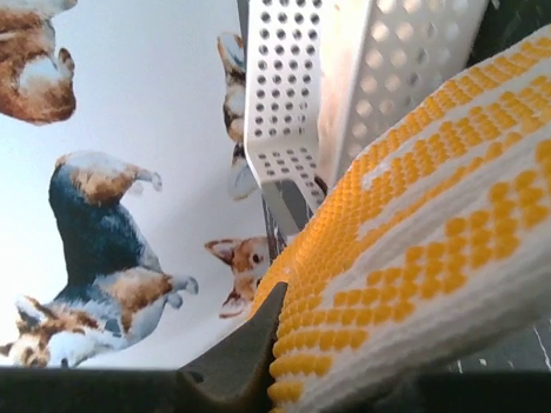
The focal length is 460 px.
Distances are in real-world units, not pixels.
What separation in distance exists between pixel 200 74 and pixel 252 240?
1.008ft

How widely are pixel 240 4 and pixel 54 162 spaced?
1.281ft

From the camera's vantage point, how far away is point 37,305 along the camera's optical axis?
75.6cm

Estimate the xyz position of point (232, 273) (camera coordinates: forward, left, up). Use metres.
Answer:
(0.851, 0.078, -0.123)

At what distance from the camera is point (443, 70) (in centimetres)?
27.7

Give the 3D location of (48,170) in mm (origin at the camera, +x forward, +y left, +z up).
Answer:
(759, 355, 56)

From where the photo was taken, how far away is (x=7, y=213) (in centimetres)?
74.3

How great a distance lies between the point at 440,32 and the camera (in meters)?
0.259

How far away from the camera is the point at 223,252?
2.774 ft

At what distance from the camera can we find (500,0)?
252 mm

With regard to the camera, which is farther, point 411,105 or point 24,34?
point 24,34

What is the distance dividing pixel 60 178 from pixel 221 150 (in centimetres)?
26.4

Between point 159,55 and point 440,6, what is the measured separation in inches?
25.44

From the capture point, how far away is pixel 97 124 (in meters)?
0.781

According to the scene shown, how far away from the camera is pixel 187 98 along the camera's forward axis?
2.708 ft

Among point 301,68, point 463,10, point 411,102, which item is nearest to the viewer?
point 463,10

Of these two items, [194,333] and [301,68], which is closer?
[301,68]

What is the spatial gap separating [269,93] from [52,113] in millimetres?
448

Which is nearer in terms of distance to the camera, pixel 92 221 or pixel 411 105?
pixel 411 105

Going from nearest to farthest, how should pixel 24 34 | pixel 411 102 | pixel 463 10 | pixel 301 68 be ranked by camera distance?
pixel 463 10 → pixel 411 102 → pixel 301 68 → pixel 24 34

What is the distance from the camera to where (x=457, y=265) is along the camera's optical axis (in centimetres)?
6.1

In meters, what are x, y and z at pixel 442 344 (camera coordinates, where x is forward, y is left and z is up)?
(0.057, -0.021, -0.018)

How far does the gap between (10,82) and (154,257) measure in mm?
344
